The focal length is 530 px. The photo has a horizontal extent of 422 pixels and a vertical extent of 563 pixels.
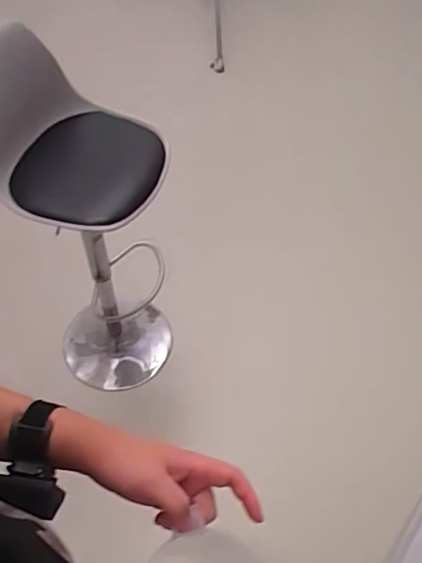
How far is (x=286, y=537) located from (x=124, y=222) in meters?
1.062

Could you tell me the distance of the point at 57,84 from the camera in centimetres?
121.6

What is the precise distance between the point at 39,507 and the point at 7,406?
0.094 meters

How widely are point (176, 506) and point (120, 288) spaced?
1.289 metres

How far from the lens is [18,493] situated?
455 millimetres

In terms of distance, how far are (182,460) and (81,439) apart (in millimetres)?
90

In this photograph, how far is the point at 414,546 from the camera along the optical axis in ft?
2.680

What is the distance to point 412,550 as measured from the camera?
0.814 metres

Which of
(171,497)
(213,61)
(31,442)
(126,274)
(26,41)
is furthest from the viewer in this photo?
(213,61)

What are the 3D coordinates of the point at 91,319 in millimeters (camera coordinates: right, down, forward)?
(-417, 135, 1833)

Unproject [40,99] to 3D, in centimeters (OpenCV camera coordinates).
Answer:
(-39.2, -41.3, 125.0)

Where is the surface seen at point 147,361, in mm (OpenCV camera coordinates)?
(-208, 261, 1711)

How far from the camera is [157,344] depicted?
5.819 ft

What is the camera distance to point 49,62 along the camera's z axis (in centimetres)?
119.6

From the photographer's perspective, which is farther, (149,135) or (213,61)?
(213,61)

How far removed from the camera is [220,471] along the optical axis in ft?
1.475

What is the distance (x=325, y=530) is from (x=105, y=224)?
1112 millimetres

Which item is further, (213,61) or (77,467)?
(213,61)

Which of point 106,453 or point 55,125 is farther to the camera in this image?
point 55,125

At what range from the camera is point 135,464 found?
0.425 meters

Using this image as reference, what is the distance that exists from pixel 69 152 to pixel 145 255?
15.95 inches

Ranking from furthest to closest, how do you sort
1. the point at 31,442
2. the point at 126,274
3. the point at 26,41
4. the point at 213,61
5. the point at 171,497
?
the point at 213,61 → the point at 126,274 → the point at 26,41 → the point at 31,442 → the point at 171,497

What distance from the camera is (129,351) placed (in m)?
1.679
